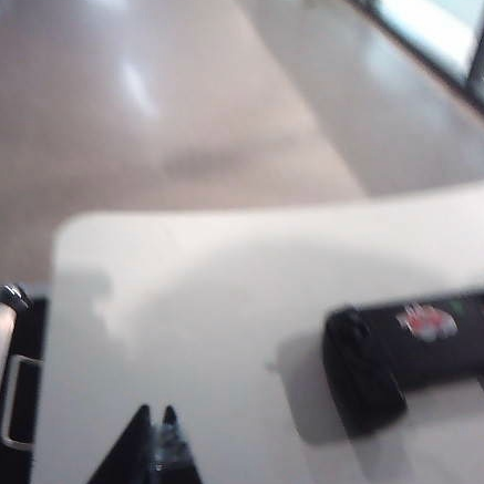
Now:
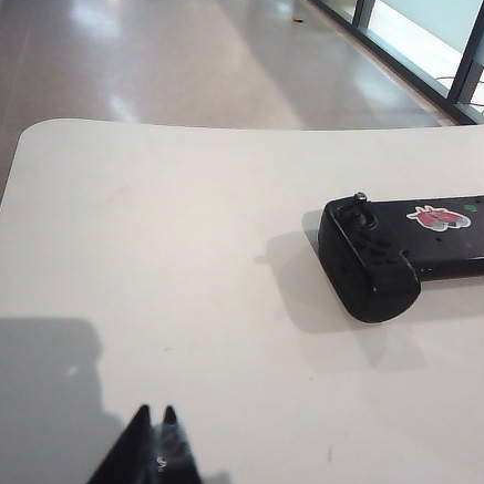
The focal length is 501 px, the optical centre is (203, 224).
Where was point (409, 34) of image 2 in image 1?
[422, 9]
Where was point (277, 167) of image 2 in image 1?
[284, 258]
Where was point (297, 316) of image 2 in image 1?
[304, 428]
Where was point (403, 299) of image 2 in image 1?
[392, 417]
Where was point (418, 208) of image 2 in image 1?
[408, 308]
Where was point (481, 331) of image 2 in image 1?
[461, 433]
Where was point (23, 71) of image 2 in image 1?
[39, 81]
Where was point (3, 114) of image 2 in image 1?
[25, 130]
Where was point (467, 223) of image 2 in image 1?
[452, 323]
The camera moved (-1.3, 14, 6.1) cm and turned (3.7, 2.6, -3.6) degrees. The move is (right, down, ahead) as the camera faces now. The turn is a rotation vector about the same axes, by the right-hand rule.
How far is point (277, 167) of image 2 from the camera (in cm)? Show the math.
Match in image 1: (284, 258)
Lens distortion: small
Corrected for the turn = (284, 258) rotated by (-3.7, -2.6, 3.6) degrees = (258, 295)
Shift in y = 295 - 167 = 128 px
Pixels from centre = 295 - 224 = 71 px
Depth = (focal length × move down - pixels from centre × move ahead) / shift = (501 × 14 - 71 × 6.1) / 128 = (7014 - 433.1) / 128 = 6580.9 / 128 = 51.4 cm
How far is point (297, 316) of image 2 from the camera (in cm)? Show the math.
Match in image 1: (304, 428)
Lens distortion: small
Corrected for the turn = (304, 428) rotated by (-3.7, -2.6, 3.6) degrees = (269, 470)
Shift in y = 470 - 316 = 154 px
Pixels from centre = 470 - 224 = 246 px
Depth = (focal length × move down - pixels from centre × move ahead) / shift = (501 × 14 - 246 × 6.1) / 154 = (7014 - 1500.6) / 154 = 5513.4 / 154 = 35.8 cm
